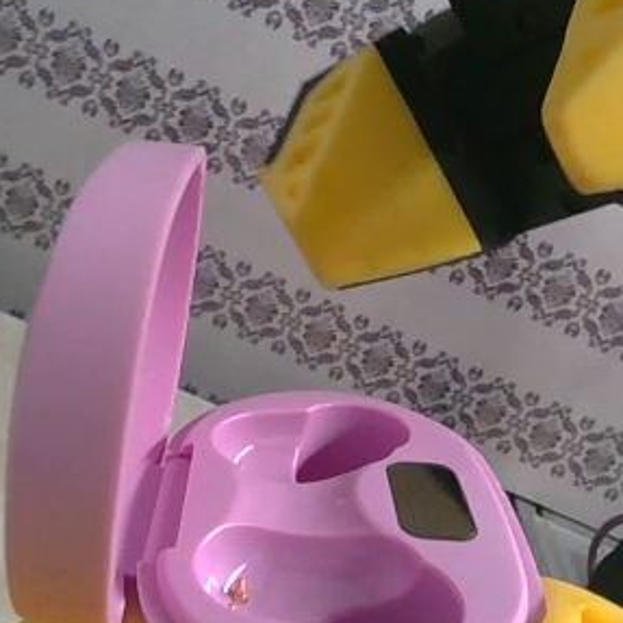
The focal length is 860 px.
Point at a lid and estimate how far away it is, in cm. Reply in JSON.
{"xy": [96, 383], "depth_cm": 6.4}
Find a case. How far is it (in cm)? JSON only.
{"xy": [346, 556], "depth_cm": 8.8}
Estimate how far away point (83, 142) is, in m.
0.76
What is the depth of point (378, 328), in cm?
79.4
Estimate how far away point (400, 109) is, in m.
0.21
